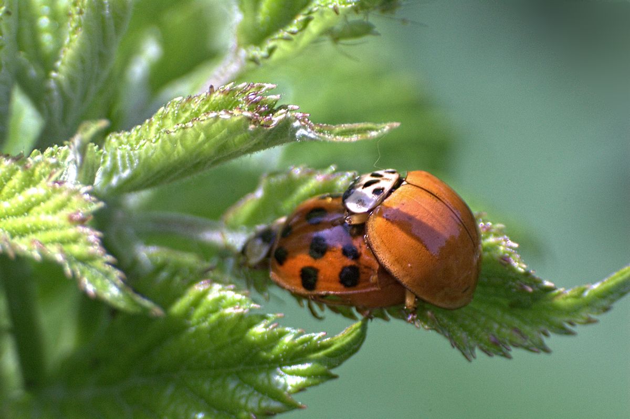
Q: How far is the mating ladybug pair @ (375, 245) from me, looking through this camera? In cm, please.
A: 5.0
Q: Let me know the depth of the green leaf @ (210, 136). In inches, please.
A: 1.7
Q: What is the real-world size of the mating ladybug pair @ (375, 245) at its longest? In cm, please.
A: 1.2
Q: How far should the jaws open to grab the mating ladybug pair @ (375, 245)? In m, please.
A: 0.007
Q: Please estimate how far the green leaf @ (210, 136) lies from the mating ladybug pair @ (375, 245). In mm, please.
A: 10
